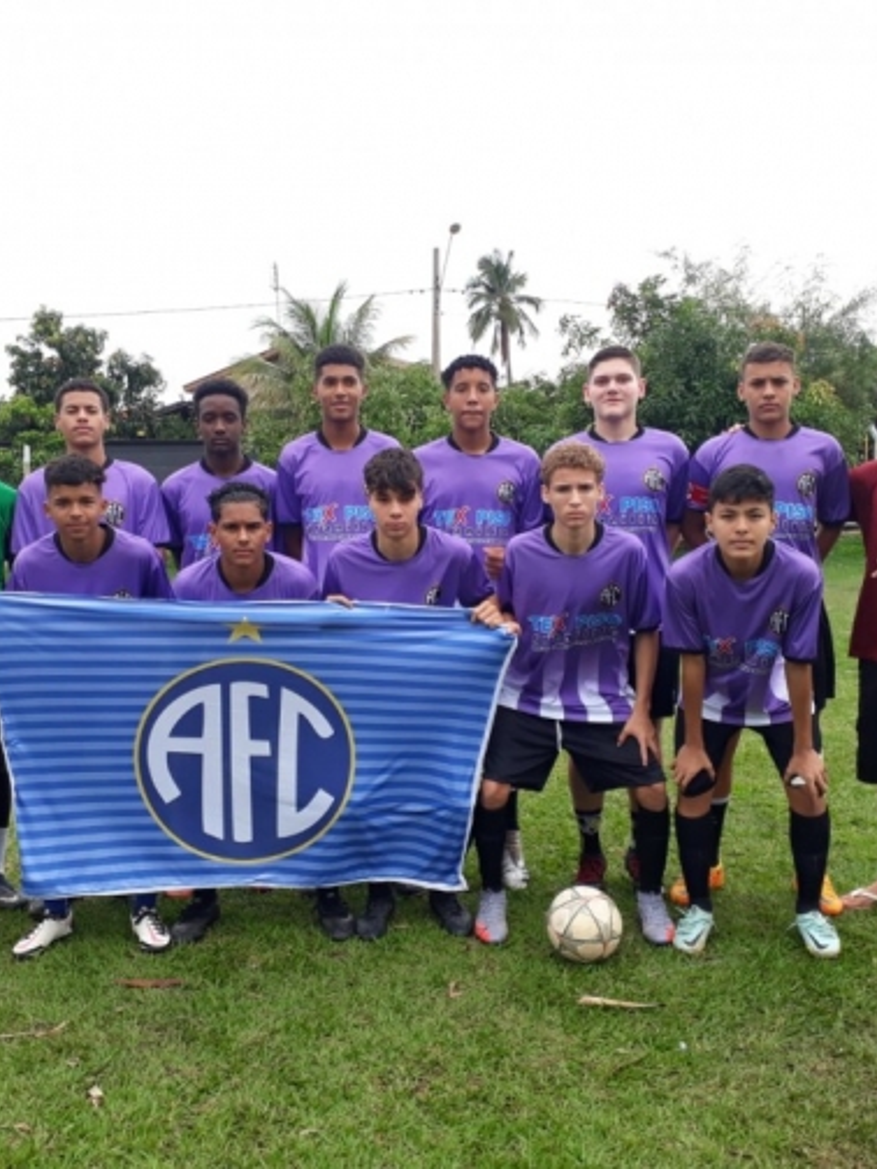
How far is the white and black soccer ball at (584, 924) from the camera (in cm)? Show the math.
Endpoints: (585, 885), (585, 964)
Real size ≈ 27.6 cm
Size in the image = 964 − 885 = 79 px
Focal length ≈ 1040 px
Distance from the camera = focal length × real size / size in the image = 1040 × 27.6 / 79 = 363.3 cm
